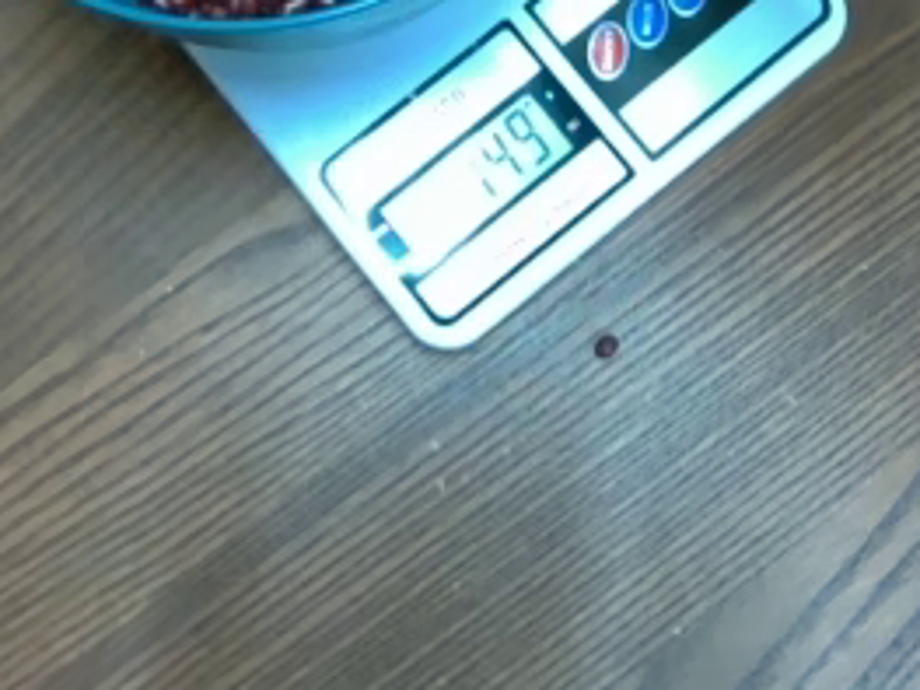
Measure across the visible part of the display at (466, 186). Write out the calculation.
Real size ≈ 5.1 cm
Opposite edges: (404, 236), (552, 119)
Apparent size = √((552 - 404)² + (236 - 119)²) = 189 px
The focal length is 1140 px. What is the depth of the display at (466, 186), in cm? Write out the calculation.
Depth = focal length · real size / apparent size = 1140 · 5.1 / 189 = 30.8 cm
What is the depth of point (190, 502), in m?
0.312
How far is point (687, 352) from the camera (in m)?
0.312
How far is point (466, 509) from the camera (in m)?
0.307
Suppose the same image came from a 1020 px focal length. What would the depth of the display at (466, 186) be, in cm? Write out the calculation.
Depth = focal length · real size / apparent size = 1020 · 5.1 / 189 = 27.5 cm
